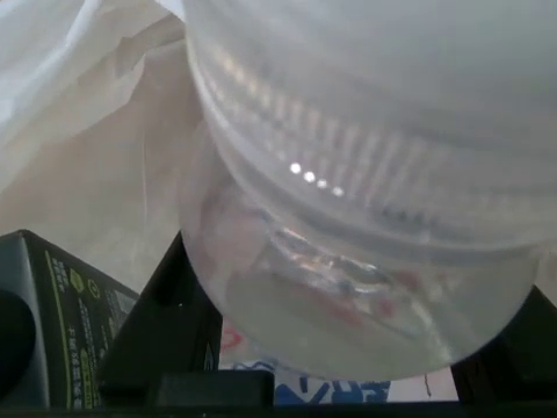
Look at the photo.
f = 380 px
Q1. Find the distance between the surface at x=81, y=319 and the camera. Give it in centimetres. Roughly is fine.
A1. 13 centimetres

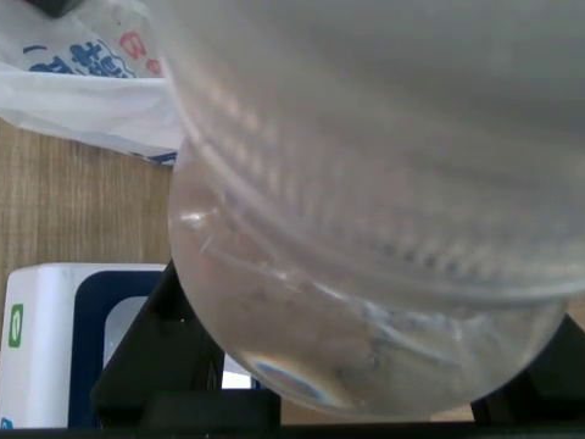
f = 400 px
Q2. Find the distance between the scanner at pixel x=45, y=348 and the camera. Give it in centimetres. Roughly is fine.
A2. 15 centimetres

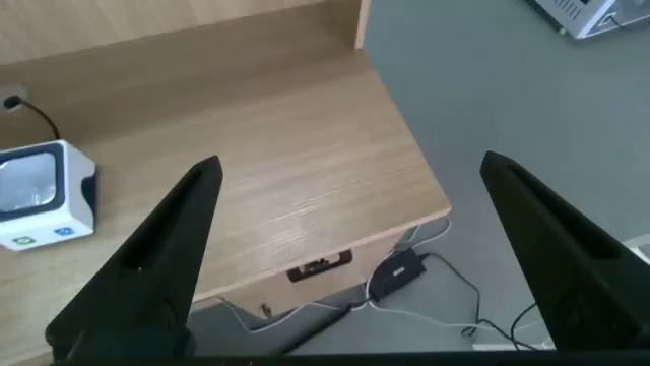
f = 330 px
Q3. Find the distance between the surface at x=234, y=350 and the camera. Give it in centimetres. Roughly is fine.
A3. 101 centimetres

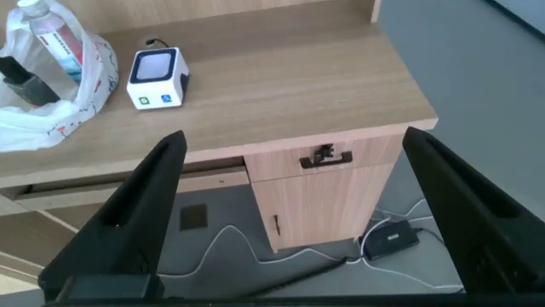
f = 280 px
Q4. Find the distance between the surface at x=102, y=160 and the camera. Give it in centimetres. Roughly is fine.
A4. 46 centimetres

